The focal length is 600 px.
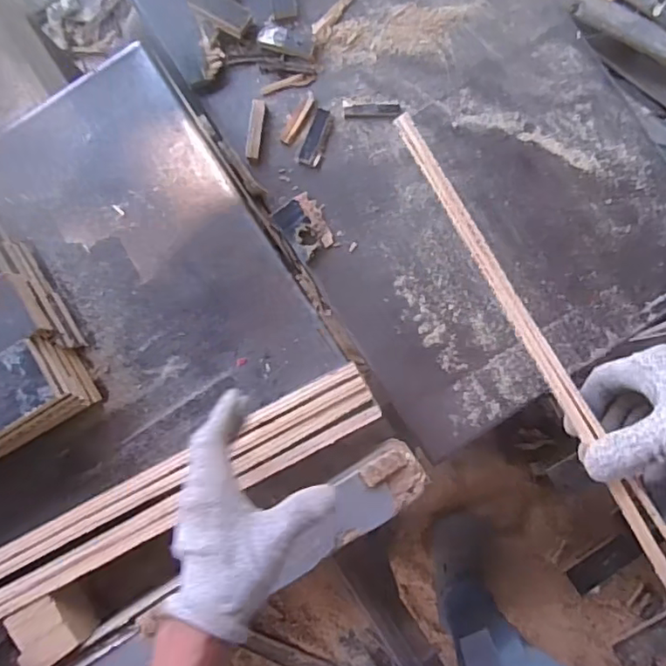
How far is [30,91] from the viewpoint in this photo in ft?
2.491

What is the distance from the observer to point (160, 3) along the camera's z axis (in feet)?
2.130

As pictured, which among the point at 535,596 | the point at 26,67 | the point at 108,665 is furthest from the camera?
the point at 535,596

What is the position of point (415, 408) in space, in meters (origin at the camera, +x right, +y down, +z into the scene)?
(0.090, 0.082, 0.648)

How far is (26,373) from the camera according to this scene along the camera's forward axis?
21.87 inches

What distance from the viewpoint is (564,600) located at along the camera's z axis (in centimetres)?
136.2

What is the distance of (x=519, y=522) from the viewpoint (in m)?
1.408

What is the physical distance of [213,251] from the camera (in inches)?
25.78

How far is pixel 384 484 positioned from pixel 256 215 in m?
0.316

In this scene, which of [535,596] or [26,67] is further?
[535,596]

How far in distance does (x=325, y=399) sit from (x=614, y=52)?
44.69 inches

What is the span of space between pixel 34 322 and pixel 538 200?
1.729 ft

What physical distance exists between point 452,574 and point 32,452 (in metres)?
0.968

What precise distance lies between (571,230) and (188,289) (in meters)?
0.418

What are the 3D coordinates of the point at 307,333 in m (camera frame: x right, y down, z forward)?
(-0.028, 0.000, 0.653)

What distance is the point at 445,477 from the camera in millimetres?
1360

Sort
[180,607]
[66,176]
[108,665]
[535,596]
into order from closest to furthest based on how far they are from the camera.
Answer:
[180,607], [108,665], [66,176], [535,596]

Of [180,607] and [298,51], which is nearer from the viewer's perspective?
[180,607]

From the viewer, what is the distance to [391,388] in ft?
2.124

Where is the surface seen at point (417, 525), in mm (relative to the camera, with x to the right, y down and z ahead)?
(199, 454, 1404)

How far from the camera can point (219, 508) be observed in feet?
1.452

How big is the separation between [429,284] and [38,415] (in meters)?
0.412

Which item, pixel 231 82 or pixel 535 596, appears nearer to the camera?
pixel 231 82
